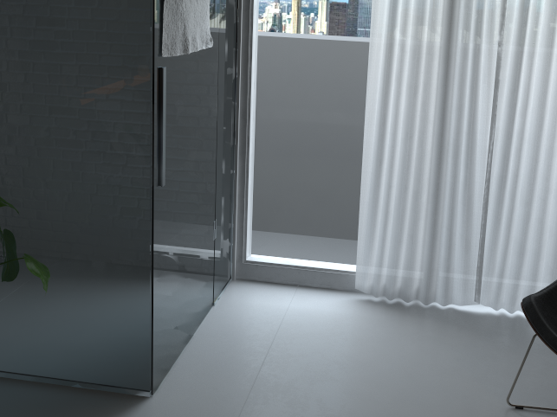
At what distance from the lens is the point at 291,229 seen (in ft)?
13.4

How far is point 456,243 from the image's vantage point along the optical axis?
151 inches

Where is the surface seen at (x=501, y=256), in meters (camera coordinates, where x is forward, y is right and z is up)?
(3.79, 1.10, -0.24)

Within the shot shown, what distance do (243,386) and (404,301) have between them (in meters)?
1.16

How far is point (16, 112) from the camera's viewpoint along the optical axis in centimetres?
283

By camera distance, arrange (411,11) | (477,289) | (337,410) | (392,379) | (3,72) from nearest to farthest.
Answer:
1. (3,72)
2. (337,410)
3. (392,379)
4. (411,11)
5. (477,289)

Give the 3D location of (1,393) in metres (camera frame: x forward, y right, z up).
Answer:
(3.06, -1.06, -0.70)

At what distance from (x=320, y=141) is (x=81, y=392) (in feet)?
5.46

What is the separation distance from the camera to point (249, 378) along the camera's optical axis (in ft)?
10.5

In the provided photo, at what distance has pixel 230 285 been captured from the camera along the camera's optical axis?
4.10 metres

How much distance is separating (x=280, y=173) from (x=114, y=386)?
4.70 ft

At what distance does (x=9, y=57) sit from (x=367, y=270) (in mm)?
2028

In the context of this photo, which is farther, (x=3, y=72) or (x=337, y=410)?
(x=337, y=410)

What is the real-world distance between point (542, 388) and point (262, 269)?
1556 millimetres

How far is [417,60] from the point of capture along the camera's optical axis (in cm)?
354

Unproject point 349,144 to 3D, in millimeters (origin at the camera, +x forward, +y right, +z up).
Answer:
(3894, 364, 326)

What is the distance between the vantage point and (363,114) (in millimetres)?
3834

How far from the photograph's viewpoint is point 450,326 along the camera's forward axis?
3706mm

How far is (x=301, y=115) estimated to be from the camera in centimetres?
390

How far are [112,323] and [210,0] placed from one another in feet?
4.60

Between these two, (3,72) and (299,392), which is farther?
(299,392)

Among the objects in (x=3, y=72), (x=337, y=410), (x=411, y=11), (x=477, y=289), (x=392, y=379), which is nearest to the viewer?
(x=3, y=72)
